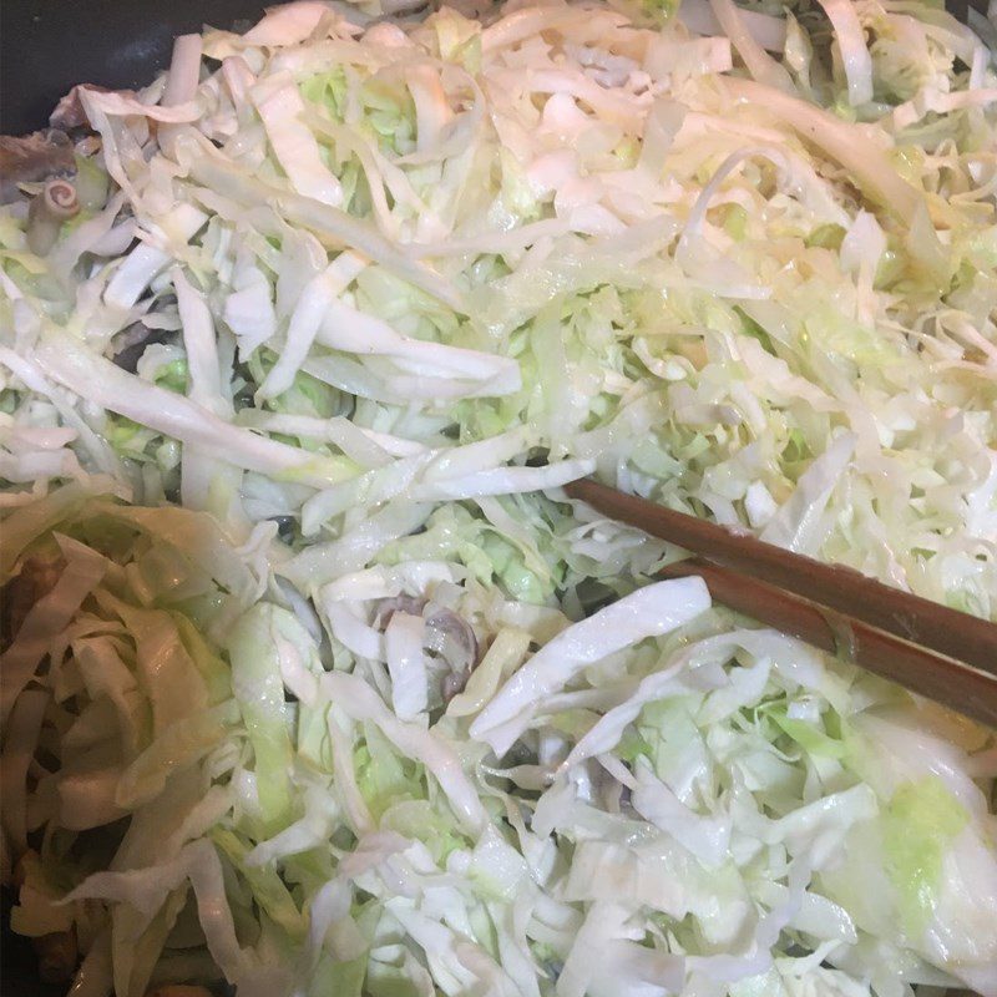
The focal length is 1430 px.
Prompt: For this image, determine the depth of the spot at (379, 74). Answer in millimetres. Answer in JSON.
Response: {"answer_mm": 286}

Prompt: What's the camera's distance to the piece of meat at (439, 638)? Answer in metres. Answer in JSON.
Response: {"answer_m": 0.270}

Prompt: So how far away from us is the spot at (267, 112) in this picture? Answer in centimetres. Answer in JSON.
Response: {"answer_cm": 28.1}

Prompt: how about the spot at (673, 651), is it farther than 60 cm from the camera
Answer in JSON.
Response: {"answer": false}

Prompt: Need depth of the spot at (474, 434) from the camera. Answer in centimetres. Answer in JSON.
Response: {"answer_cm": 28.3}

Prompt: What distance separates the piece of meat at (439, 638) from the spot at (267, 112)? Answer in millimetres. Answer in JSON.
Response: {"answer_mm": 109}

